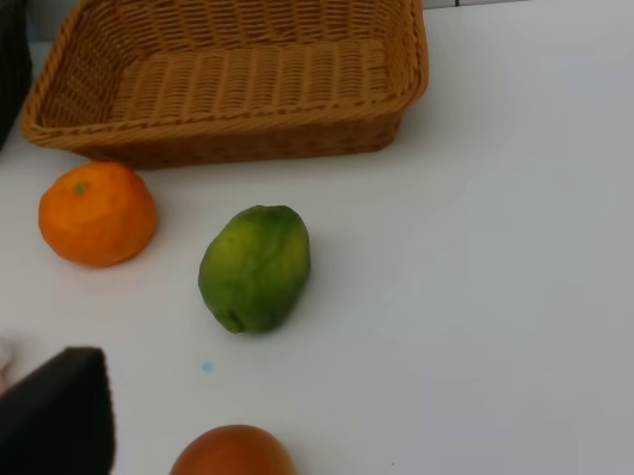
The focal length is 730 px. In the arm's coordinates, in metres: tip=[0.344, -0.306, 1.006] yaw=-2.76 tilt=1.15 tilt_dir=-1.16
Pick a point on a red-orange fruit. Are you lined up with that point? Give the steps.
Red-orange fruit: pixel (231, 451)
Where the gripper would land if lowered vertically: below the picture
Gap right in the picture ≈ -0.073 m
Gap up in the picture ≈ 0.090 m
Picture right, in the arm's axes = (cos(yaw), sin(yaw)) = (cos(-2.76), sin(-2.76)) = (-0.928, -0.372)
Picture up, in the arm's axes = (-sin(yaw), cos(yaw)) = (0.372, -0.928)
Move = gap right * picture right + gap up * picture up = -0.073 * (-0.928, -0.372) + 0.090 * (0.372, -0.928) = (0.101, -0.056) m
New position = tip + move = (0.344, -0.306) + (0.101, -0.056) = (0.445, -0.362) m
Length of the move = sqrt(0.101^2 + (-0.056)^2) = 0.115 m
Lined up (within 0.02 m)? 0.115 >= 0.02, so no
